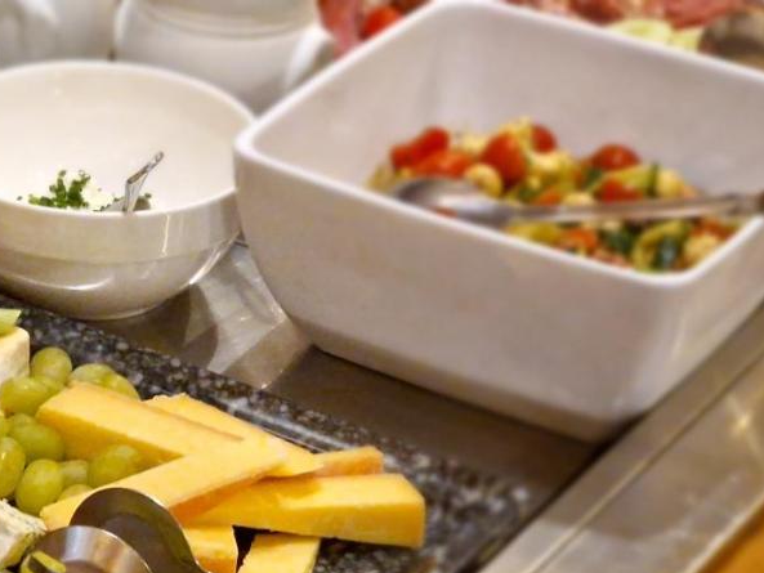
* **viewer distance to the white ceramic bowl @ (93,140):** 118.4 cm.
* **the yellow cheese wedge @ (186,482) depth (from camera):** 104.5 cm.
* **Euclidean distance the yellow cheese wedge @ (186,482) to the white ceramic bowl @ (93,140):** 19.7 cm.
* **the grape bunch @ (17,441) z-depth:** 105.0 cm.
